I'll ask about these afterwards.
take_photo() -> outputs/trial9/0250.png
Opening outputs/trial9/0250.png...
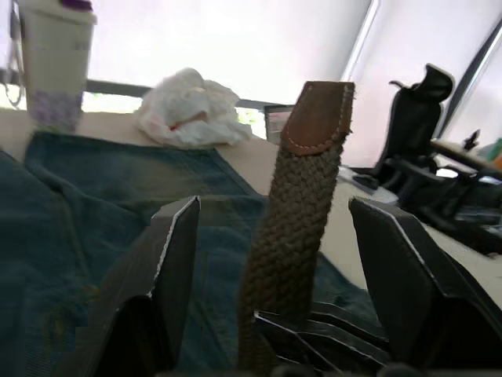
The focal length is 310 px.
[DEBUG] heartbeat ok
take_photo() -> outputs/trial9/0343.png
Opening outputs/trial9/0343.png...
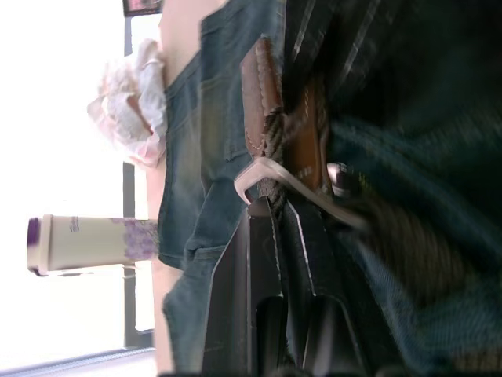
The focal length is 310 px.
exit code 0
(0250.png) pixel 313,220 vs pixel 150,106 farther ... pixel 150,106
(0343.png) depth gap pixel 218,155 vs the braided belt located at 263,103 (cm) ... 22.5
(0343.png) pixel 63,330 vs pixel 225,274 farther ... pixel 63,330
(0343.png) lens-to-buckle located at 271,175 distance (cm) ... 9.1
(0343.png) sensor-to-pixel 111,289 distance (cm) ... 68.0
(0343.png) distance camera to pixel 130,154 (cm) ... 51.4
